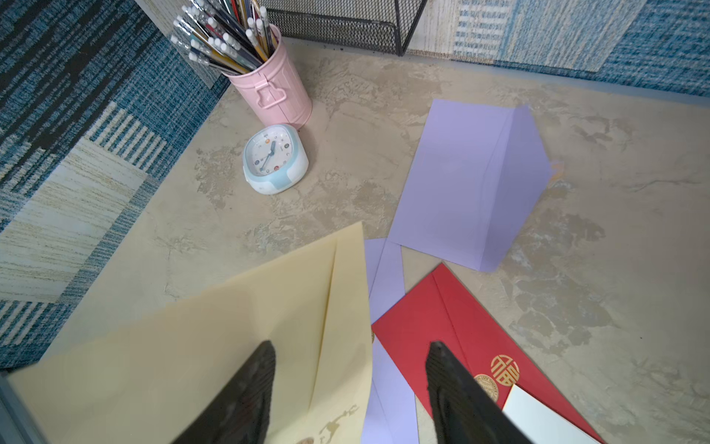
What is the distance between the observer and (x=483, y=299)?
10.95 inches

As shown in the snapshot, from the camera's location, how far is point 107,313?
0.389m

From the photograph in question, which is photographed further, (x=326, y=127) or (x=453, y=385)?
(x=326, y=127)

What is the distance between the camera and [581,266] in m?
0.267

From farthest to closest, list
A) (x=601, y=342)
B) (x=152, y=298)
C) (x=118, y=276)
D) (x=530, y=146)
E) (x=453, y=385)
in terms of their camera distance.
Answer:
(x=118, y=276) → (x=152, y=298) → (x=530, y=146) → (x=601, y=342) → (x=453, y=385)

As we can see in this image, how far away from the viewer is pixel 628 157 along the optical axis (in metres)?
0.294

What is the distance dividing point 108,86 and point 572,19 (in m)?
0.677

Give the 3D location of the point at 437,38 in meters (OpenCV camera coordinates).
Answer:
(0.142, -0.276, 0.407)

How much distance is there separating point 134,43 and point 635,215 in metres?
0.735

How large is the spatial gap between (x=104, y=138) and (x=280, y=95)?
0.319 metres

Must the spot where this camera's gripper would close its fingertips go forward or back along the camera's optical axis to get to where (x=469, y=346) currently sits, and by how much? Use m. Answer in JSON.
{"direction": "forward", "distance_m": 0.169}

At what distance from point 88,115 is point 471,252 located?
1.958 feet

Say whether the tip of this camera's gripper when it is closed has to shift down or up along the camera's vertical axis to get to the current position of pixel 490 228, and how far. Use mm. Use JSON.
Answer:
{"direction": "up", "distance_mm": 42}

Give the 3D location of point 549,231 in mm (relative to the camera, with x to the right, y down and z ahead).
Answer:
(229, 12, 286)

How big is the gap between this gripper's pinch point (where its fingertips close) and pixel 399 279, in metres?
0.219

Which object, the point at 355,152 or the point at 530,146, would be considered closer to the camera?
the point at 530,146

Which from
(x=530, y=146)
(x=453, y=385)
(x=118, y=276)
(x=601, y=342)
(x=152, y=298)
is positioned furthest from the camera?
(x=118, y=276)

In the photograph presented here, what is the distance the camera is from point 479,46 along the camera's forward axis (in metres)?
0.388

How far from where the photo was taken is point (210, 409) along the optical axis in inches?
2.54

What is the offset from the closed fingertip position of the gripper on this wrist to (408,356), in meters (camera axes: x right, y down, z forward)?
(0.063, 0.089, 0.179)

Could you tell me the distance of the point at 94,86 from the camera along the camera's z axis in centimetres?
38.8

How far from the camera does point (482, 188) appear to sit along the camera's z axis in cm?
31.9

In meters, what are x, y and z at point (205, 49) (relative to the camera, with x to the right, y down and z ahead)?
(-0.163, -0.178, 0.280)

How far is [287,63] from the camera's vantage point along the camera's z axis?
1.160 ft

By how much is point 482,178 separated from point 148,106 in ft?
1.890

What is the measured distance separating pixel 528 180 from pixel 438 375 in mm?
284

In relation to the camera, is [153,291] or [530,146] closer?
[530,146]
